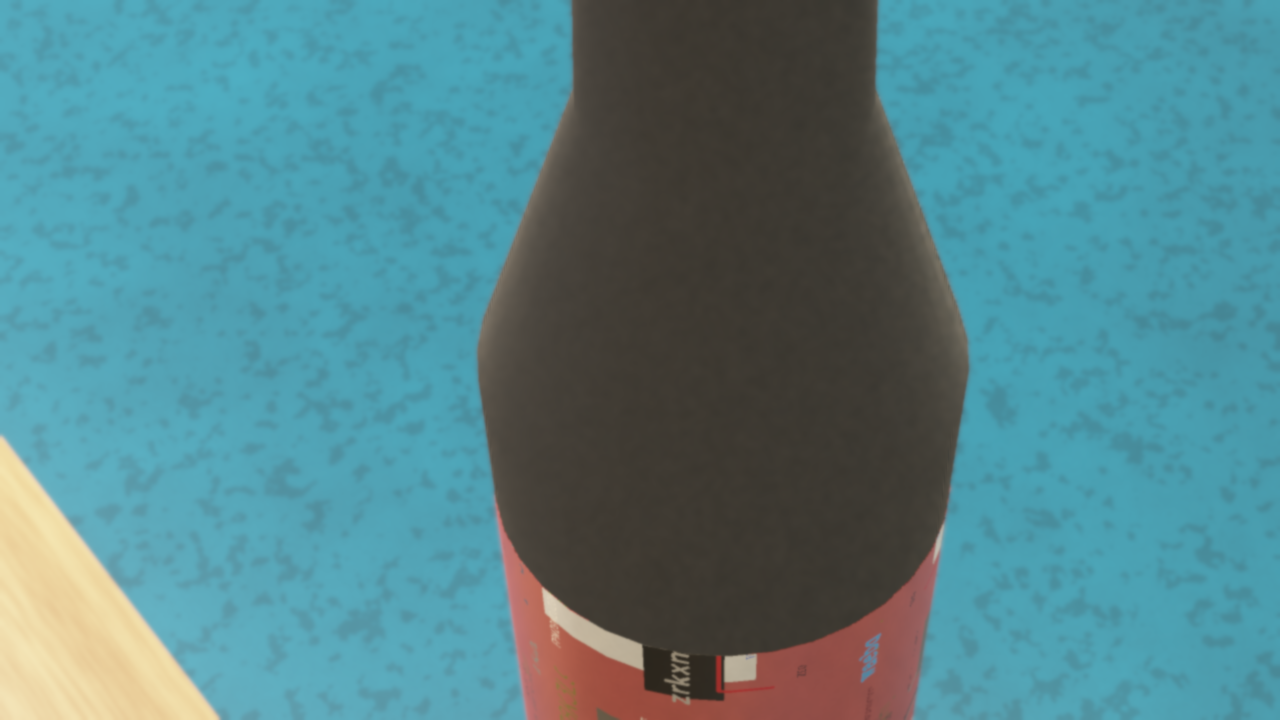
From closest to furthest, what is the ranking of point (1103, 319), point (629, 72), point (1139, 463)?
point (629, 72)
point (1139, 463)
point (1103, 319)

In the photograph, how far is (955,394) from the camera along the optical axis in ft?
0.678

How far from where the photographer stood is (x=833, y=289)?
0.606 ft

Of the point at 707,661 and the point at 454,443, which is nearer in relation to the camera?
the point at 707,661

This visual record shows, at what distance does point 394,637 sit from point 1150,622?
15.0 centimetres

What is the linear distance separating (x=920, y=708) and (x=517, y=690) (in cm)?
7.8

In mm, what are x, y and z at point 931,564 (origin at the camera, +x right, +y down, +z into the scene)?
(37, 26, 227)

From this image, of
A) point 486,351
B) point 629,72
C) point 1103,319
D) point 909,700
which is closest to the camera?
point 629,72

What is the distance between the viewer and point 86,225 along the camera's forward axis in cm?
43.6

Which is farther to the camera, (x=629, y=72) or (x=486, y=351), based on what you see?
(x=486, y=351)

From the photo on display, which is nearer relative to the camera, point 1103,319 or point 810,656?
point 810,656

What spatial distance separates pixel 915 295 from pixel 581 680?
7.1cm

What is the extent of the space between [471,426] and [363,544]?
0.038m

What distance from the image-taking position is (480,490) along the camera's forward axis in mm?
377

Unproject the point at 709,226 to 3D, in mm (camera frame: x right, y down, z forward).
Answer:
(7, -13, 178)

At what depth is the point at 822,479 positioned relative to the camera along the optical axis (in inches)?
7.65

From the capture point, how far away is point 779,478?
0.633 ft

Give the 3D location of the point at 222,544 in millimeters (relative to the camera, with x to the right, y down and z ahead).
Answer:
(-87, 39, 370)

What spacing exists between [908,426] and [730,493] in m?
0.022

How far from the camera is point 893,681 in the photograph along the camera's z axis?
9.31 inches

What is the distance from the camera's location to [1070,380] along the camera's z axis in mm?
393

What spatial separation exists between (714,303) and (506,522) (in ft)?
0.179

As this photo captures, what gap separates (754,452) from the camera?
19.1 cm
